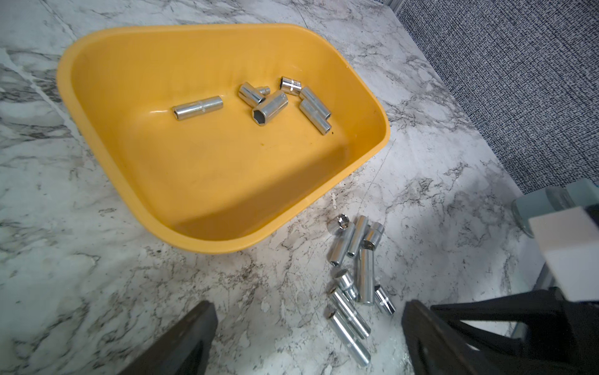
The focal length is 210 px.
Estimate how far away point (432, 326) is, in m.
0.075
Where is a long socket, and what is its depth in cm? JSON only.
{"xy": [338, 297], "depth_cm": 18.0}
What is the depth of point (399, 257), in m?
0.239
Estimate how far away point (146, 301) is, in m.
0.135
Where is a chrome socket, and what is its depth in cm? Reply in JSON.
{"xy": [194, 108], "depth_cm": 19.3}
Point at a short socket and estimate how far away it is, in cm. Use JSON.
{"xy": [344, 279], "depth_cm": 19.0}
